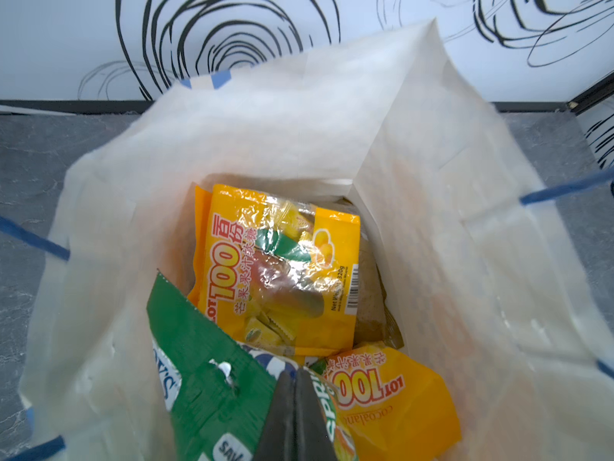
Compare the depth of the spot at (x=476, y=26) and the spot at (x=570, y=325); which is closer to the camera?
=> That would be the spot at (x=570, y=325).
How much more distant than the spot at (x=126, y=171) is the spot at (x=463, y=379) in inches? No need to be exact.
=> By about 3 in.
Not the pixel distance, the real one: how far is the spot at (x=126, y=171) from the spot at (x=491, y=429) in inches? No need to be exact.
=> Approximately 11 in.
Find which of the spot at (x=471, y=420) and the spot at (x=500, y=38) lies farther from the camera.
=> The spot at (x=500, y=38) lies farther out.
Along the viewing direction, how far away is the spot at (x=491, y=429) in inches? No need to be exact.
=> It's about 7 in away.
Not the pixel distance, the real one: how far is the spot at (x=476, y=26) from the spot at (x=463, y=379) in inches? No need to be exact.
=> 19 in or so.
